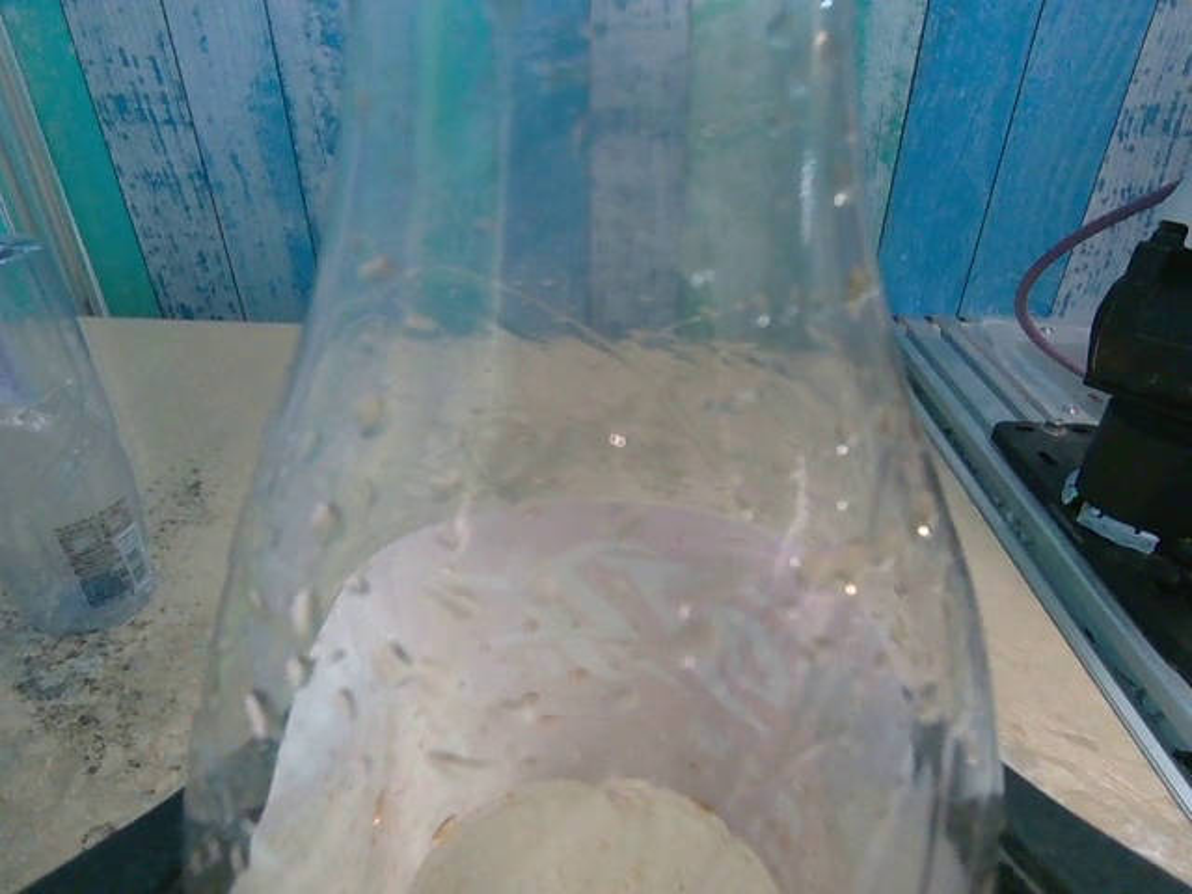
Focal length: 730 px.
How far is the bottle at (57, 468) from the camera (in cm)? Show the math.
Real span: about 15.9 cm
Edge pixels: (14, 237), (87, 630)
Apparent span = sqrt((87 - 14)^2 + (630 - 237)^2) = 400 px
Depth = focal length * real span / apparent span = 730 * 15.9 / 400 = 29.0 cm
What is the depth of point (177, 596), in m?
0.324
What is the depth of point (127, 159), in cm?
60.5
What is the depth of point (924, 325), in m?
0.625
